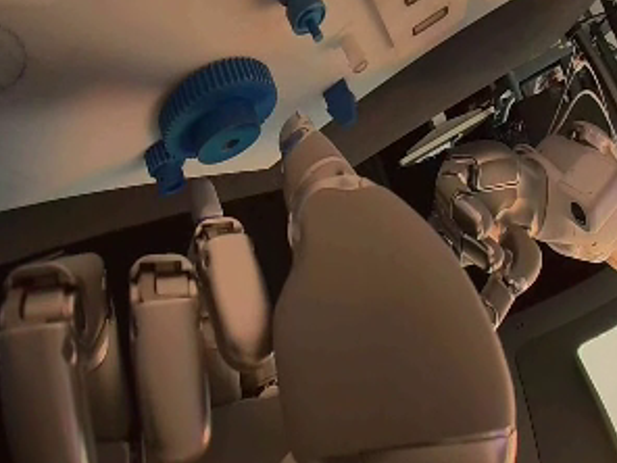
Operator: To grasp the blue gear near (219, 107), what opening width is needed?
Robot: It measures about 6 centimeters.
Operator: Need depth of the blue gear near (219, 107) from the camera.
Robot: The depth is 12 centimeters.
